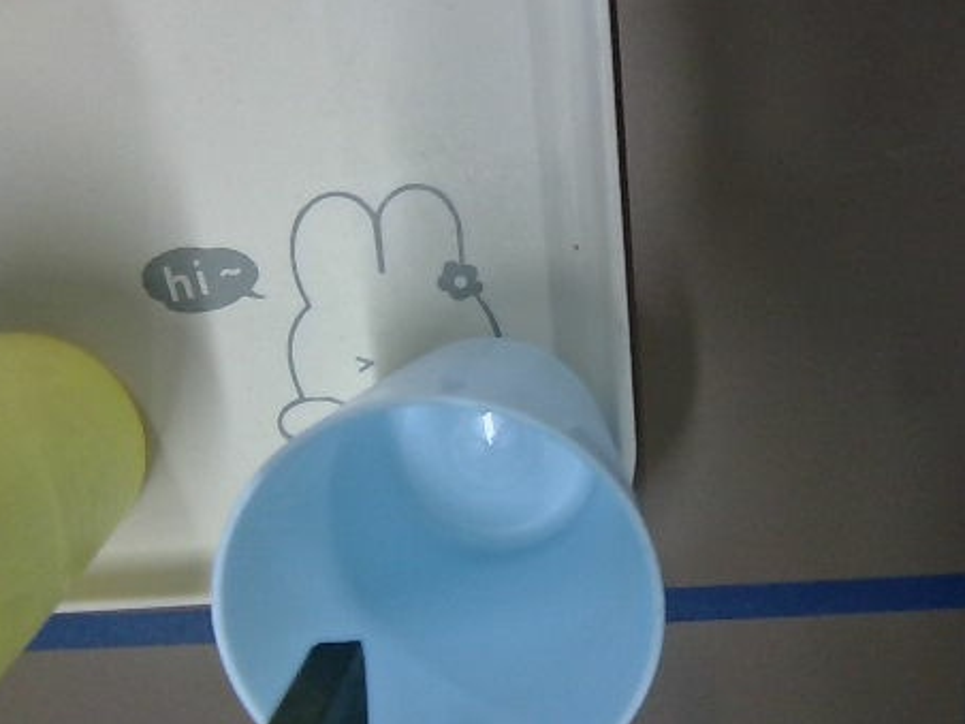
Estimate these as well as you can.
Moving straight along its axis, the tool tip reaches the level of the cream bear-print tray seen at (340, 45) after 8 centimetres.
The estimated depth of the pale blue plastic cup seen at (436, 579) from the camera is 22 centimetres.
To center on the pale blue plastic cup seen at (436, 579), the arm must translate left.
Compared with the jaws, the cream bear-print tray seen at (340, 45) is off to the left.
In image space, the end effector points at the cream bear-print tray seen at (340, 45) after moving up.
